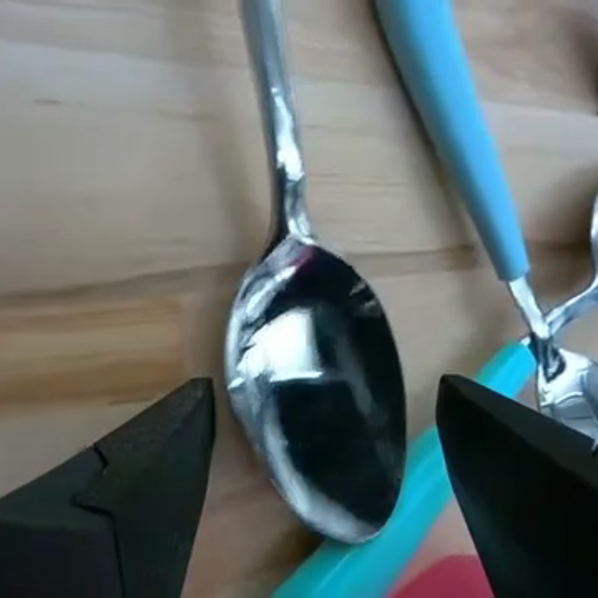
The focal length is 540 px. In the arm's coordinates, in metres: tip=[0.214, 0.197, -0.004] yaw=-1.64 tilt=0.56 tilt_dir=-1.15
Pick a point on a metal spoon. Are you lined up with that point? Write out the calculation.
Metal spoon: at (314, 381)
Going straight down, the gripper lands at: (326, 397)
Gap right in the image ~ -0.004 m
Gap up in the image ~ 0.005 m
Image right, in the arm's axes = (cos(yaw), sin(yaw)) = (cos(-1.64), sin(-1.64)) = (-0.069, -0.998)
Image up, in the arm's axes = (-sin(yaw), cos(yaw)) = (0.998, -0.069)
Move = gap right * image right + gap up * image up = -0.004 * (-0.069, -0.998) + 0.005 * (0.998, -0.069) = (0.005, 0.004) m
Goal = tip + move = (0.214, 0.197) + (0.005, 0.004) = (0.219, 0.201) m
Distance to move = sqrt(0.005**2 + 0.004**2) = 0.006 m
Lined up (within 0.02 m)? 0.006 < 0.02, so yes
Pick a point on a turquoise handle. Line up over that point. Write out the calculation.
Turquoise handle: at (465, 150)
Going straight down, the gripper lands at: (326, 397)
Gap right in the image ~ 0.039 m
Gap up in the image ~ 0.053 m
Image right, in the arm's axes = (cos(yaw), sin(yaw)) = (cos(-1.64), sin(-1.64)) = (-0.069, -0.998)
Image up, in the arm's axes = (-sin(yaw), cos(yaw)) = (0.998, -0.069)
Move = gap right * image right + gap up * image up = 0.039 * (-0.069, -0.998) + 0.053 * (0.998, -0.069) = (0.050, -0.043) m
Goal = tip + move = (0.214, 0.197) + (0.050, -0.043) = (0.264, 0.154) m
Distance to move = sqrt(0.050**2 + (-0.043)**2) = 0.066 m
Already lined up (within 0.02 m)? 0.066 >= 0.02, so no
